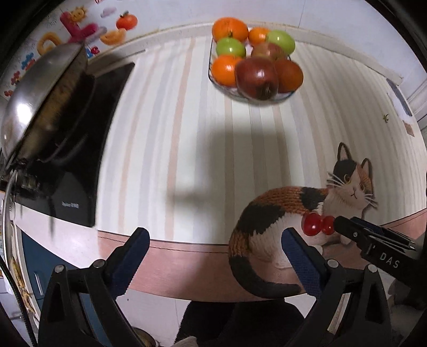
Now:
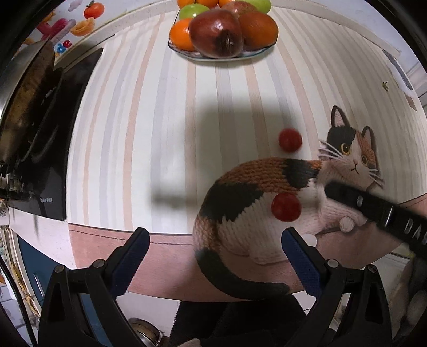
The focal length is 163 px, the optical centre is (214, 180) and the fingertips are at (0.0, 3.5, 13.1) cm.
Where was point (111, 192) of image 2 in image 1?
[153, 205]
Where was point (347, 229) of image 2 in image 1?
[346, 242]
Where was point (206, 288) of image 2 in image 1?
[234, 289]
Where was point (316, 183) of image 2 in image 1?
[323, 206]
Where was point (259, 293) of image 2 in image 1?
[277, 292]
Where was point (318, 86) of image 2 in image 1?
[328, 123]
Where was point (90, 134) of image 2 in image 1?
[128, 148]
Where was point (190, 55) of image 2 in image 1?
[228, 90]
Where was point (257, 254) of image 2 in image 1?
[278, 260]
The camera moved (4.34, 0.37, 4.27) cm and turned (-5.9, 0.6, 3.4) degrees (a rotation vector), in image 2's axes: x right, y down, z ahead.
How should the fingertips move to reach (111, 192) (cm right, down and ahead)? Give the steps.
In image 1: (153, 205)
Lens distortion: too large to triangulate
Depth by eye ≈ 18.0 cm
Right of the camera ≈ -13.2 cm
Down from the camera ≈ 1.4 cm
From the fingertips = (right, down, depth) - fingertips = (-13.2, 1.4, 18.0) - (0.0, 3.5, 13.1) = (-13.2, -2.1, 4.9) cm
Between the fingers? no
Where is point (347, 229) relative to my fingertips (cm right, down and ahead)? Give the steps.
In image 1: (346, 242)
Lens distortion: too large to triangulate
Depth by eye ≈ 14.5 cm
Right of the camera ≈ 16.4 cm
Down from the camera ≈ 6.0 cm
From the fingertips = (right, down, depth) - fingertips = (16.4, 6.0, 14.5) - (0.0, 3.5, 13.1) = (16.4, 2.5, 1.4) cm
Between the fingers? no
